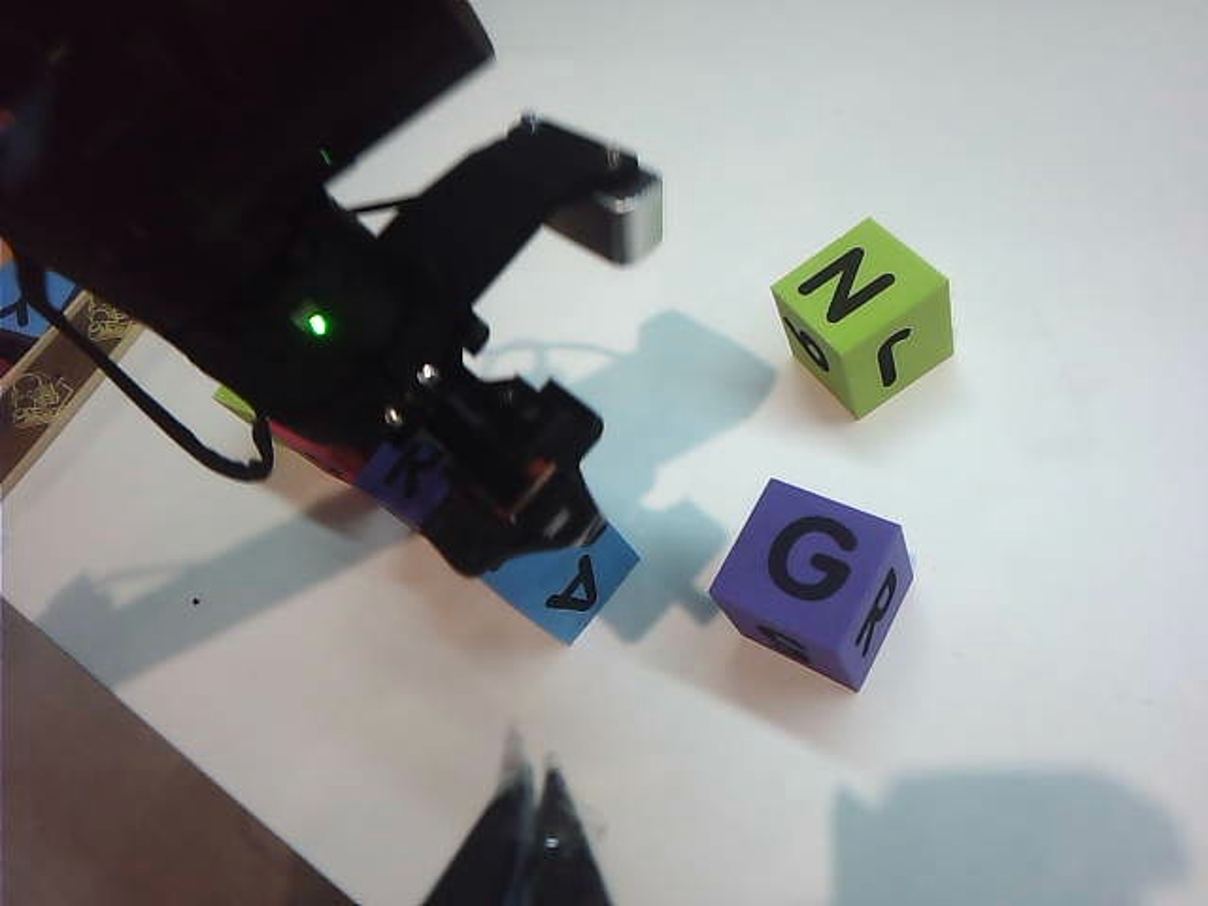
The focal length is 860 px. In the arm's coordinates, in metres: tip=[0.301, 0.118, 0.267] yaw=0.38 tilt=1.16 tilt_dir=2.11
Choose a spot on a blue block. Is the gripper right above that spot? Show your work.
Blue block: pixel (565, 578)
Spot straight below the gripper: below the picture
Offset right in the picture ≈ -0.093 m
Offset up in the picture ≈ 0.131 m
Picture right, in the arm's axes = (cos(yaw), sin(yaw)) = (cos(0.38), sin(0.38)) = (0.929, 0.371)
Picture up, in the arm's axes = (-sin(yaw), cos(yaw)) = (-0.371, 0.929)
Move = offset right · picture right + offset up · picture up = -0.093 · (0.929, 0.371) + 0.131 · (-0.371, 0.929) = (-0.135, 0.087) m
New position = tip + move = (0.301, 0.118) + (-0.135, 0.087) = (0.166, 0.205) m
Distance to move = √((-0.135)² + 0.087²) = 0.161 m
Lined up (within 0.02 m)? 0.161 ≥ 0.02, so no
